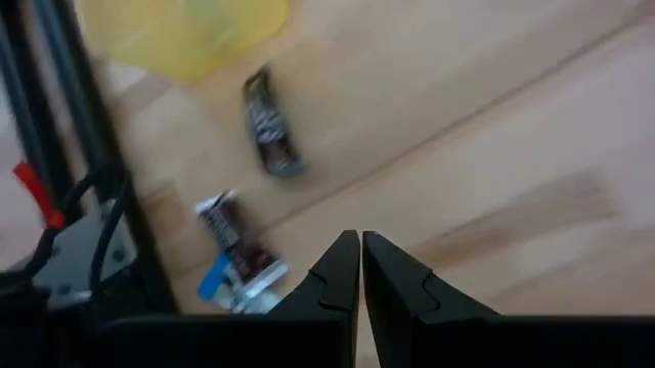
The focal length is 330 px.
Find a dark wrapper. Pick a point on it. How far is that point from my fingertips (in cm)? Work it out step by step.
Where the fingertips would meet: pixel (361, 244), depth: about 11.0 cm
Dark wrapper: pixel (258, 269), depth: about 21.8 cm
Forward = object depth - fingertip depth = 21.8 - 11.0 = 10.8 cm
Right of the fingertips: about -5.8 cm
Down from the fingertips: about 3.5 cm
Total distance = sqrt(forward^2 + right^2 + down^2) = sqrt(10.8^2 + (-5.8)^2 + 3.5^2) = 12.7 cm
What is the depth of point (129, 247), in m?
0.230
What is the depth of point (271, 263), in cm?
22.0
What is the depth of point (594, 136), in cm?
18.4
